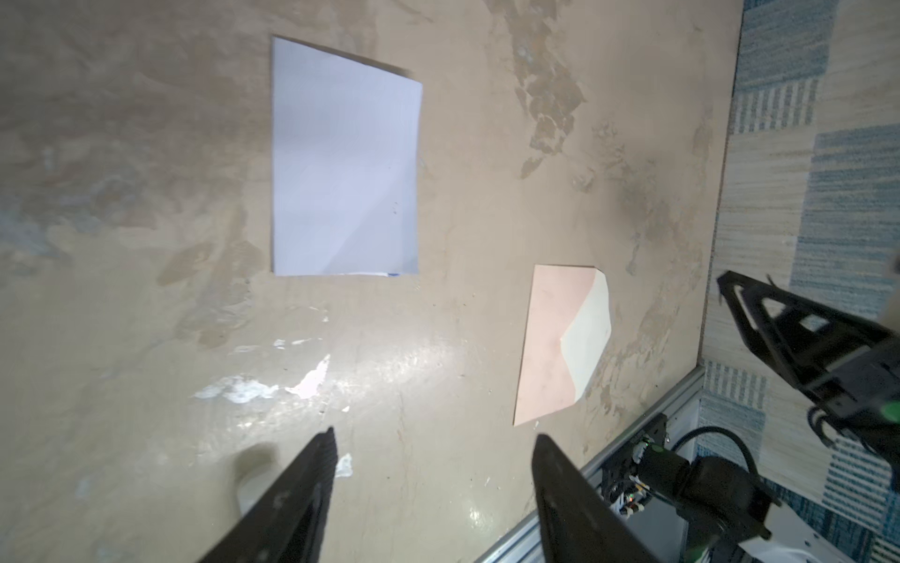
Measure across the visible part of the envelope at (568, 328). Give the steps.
True size ≈ 16.3 cm
Edges: (557, 411), (577, 266)
Size in pixels = √((577 - 557)² + (411 - 266)²) = 146 px
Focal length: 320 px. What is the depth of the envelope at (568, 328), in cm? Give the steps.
Distance from the camera = focal length × true size / size in pixels = 320 × 16.3 / 146 = 35.7 cm
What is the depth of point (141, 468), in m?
0.164
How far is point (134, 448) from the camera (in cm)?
16.2
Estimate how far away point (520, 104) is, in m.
0.275
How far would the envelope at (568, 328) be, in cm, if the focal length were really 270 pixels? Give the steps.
Distance from the camera = focal length × true size / size in pixels = 270 × 16.3 / 146 = 30.1 cm
